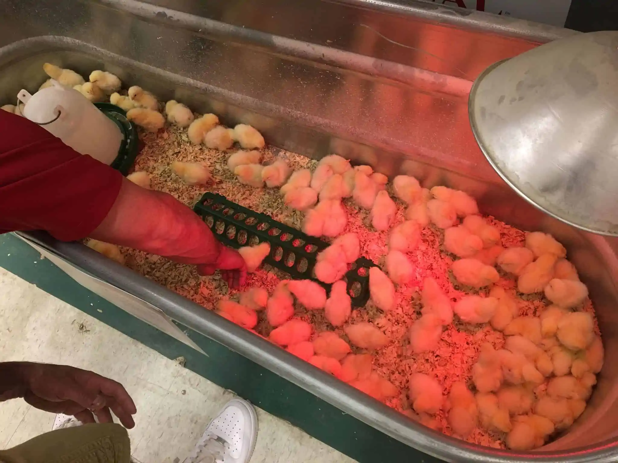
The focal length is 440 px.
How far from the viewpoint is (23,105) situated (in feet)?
5.07

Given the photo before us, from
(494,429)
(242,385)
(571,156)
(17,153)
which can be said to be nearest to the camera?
(571,156)

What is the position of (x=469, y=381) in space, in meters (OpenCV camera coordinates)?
(0.48, 0.45, 1.32)

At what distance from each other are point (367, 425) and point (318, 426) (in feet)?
1.20

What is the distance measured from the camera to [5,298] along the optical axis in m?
1.78

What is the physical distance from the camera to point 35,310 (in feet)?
5.76

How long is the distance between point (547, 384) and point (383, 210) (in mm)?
706

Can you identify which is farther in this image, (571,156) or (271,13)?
(271,13)

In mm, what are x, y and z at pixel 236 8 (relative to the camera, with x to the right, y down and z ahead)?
(-245, -752, 1494)

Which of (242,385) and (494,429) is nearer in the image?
(494,429)

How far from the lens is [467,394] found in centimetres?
125

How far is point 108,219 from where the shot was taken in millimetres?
1011

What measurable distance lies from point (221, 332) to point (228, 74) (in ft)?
3.52

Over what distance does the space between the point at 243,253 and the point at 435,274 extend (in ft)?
2.10

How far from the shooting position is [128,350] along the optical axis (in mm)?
1684

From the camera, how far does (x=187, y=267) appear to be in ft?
5.02

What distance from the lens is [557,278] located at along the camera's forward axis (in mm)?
1377

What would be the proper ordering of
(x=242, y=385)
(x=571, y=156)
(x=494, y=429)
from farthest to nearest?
1. (x=242, y=385)
2. (x=494, y=429)
3. (x=571, y=156)

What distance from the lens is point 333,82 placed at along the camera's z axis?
1551 mm

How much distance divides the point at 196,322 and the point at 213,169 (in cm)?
86

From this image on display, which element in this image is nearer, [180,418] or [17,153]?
[17,153]

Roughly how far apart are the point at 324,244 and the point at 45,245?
82 cm

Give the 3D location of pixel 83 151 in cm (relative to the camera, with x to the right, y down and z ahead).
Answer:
(-77, -27, 153)
